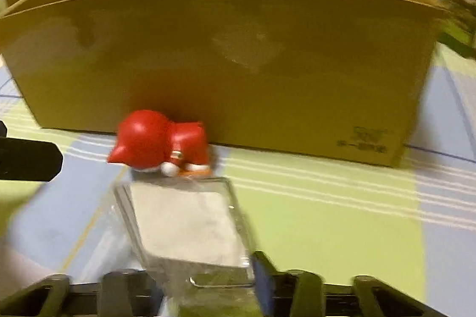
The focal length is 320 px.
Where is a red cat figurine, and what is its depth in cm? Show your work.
Pixel: (151, 142)
Edges: (117, 133), (208, 154)
Size in pixels = sqrt((208 - 117)^2 + (154 - 133)^2) = 93 px
Actual size ≈ 6.6 cm
Distance from the camera = focal length * actual size / size in pixels = 320 * 6.6 / 93 = 22.7 cm
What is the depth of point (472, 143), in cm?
22.4
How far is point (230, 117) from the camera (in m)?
0.220
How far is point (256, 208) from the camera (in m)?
0.207
